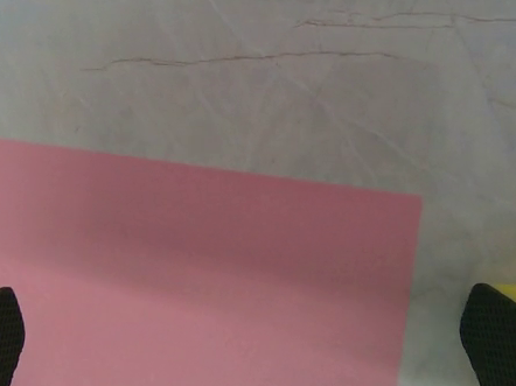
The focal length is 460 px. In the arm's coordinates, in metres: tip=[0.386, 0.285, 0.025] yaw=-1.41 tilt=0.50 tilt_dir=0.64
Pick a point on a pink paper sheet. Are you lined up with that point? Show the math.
Pink paper sheet: pixel (180, 289)
Going straight down, the gripper lands at: (255, 289)
Gap right in the image ≈ -0.018 m
Gap up in the image ≈ -0.001 m
Image right, in the arm's axes = (cos(yaw), sin(yaw)) = (cos(-1.41), sin(-1.41)) = (0.160, -0.987)
Image up, in the arm's axes = (-sin(yaw), cos(yaw)) = (0.987, 0.160)
Move = gap right × image right + gap up × image up = -0.018 × (0.160, -0.987) + (-0.001) × (0.987, 0.160) = (-0.004, 0.018) m
New position = tip + move = (0.386, 0.285) + (-0.004, 0.018) = (0.382, 0.303) m
Distance to move = √((-0.004)² + 0.018²) = 0.018 m
Lined up (within 0.02 m)? 0.018 < 0.02, so yes
